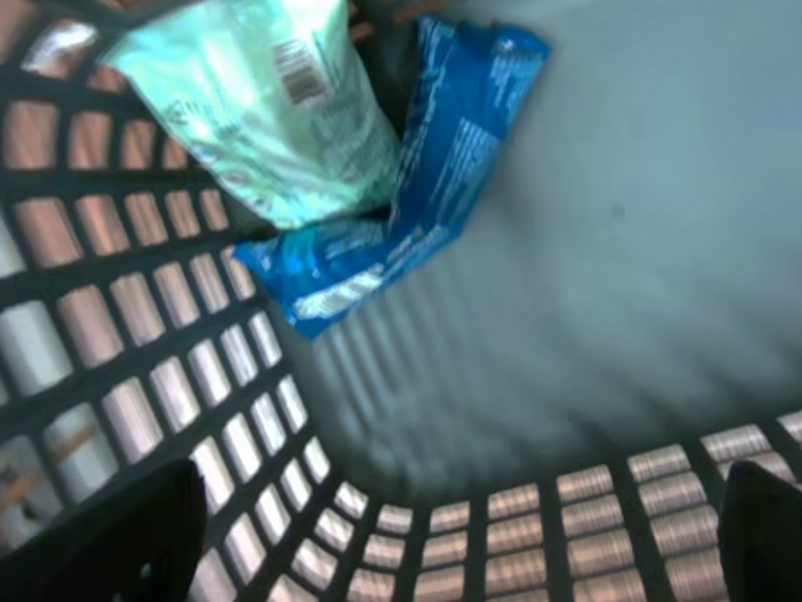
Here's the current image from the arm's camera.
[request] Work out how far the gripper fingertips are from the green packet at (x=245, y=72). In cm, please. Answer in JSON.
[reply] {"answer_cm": 16.6}
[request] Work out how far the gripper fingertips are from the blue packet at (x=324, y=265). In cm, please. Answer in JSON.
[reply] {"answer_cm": 17.3}
